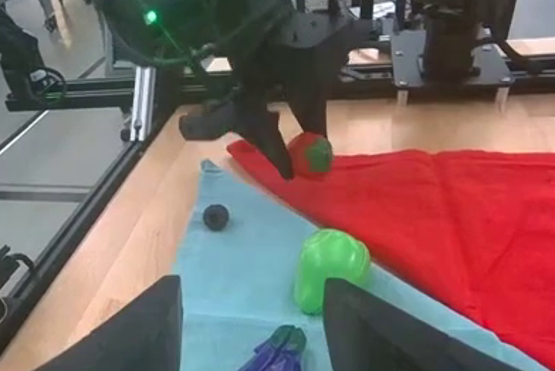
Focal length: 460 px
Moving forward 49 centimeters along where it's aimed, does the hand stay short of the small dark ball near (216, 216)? no
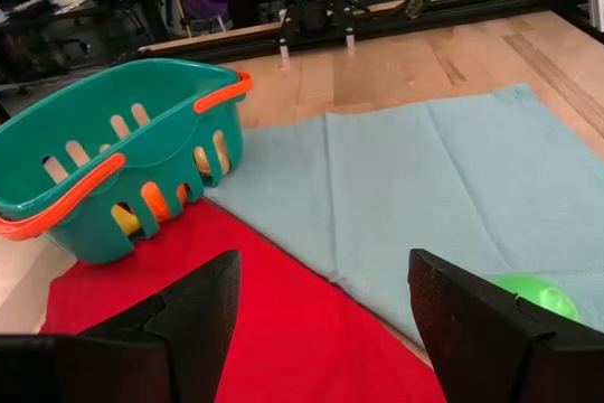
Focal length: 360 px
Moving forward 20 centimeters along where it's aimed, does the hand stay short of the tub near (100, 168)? no
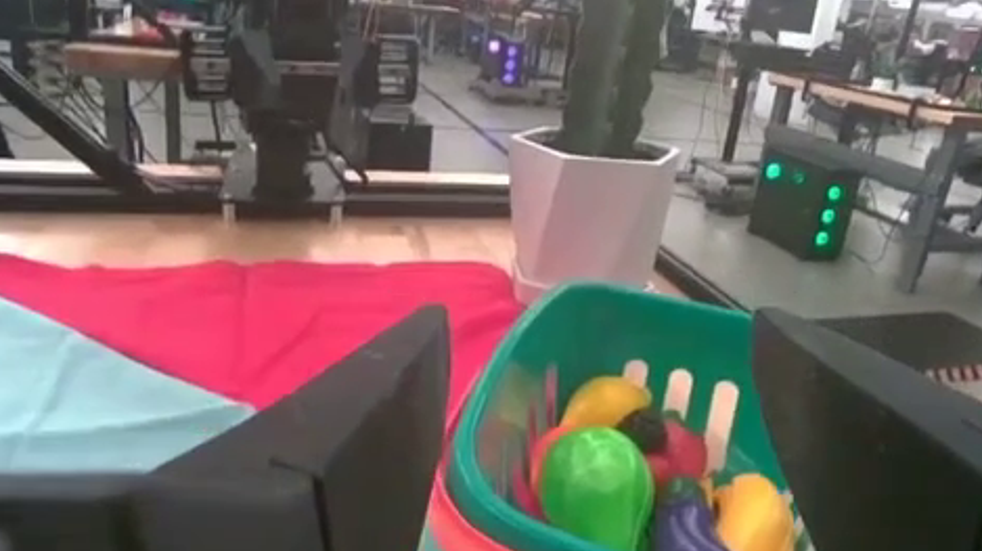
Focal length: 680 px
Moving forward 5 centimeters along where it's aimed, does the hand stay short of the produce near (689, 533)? yes
